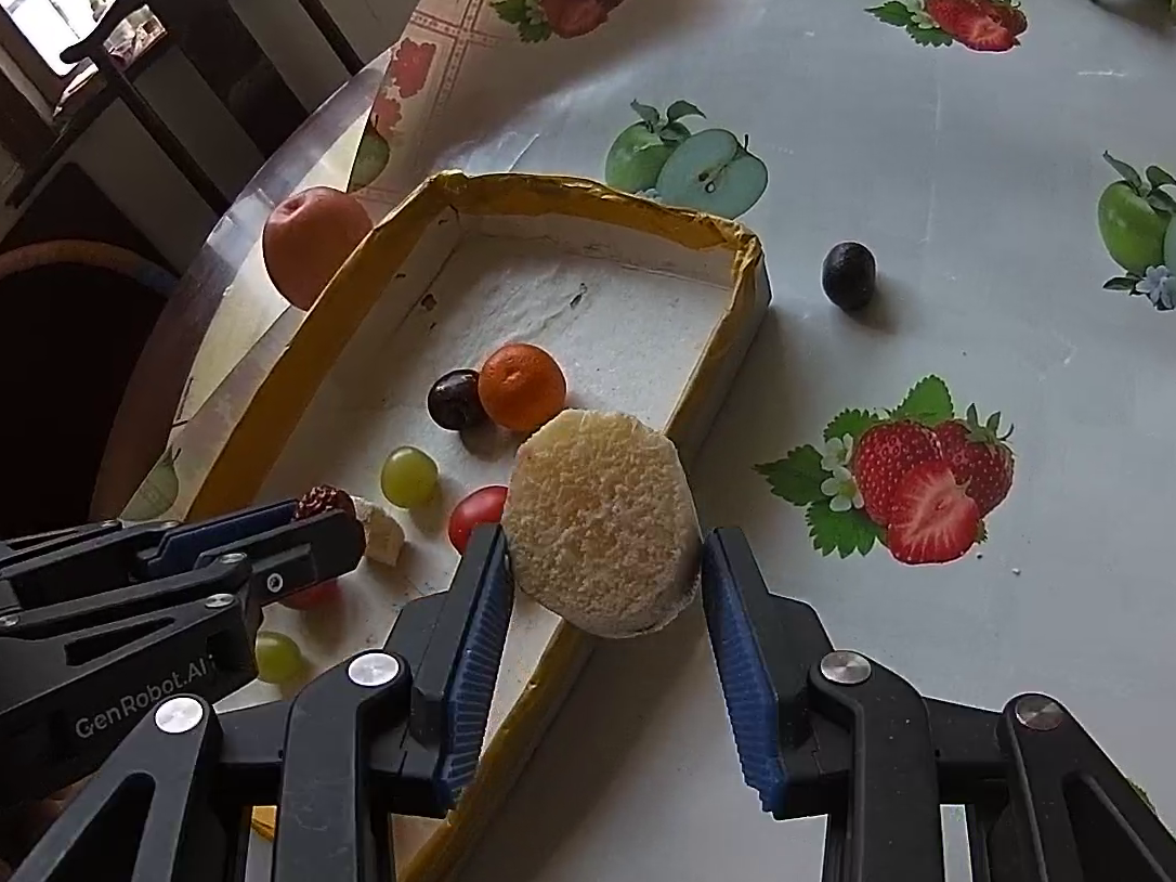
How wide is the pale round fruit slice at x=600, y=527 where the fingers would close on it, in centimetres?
3.3 centimetres

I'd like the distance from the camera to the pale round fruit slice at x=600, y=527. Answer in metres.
0.112 metres

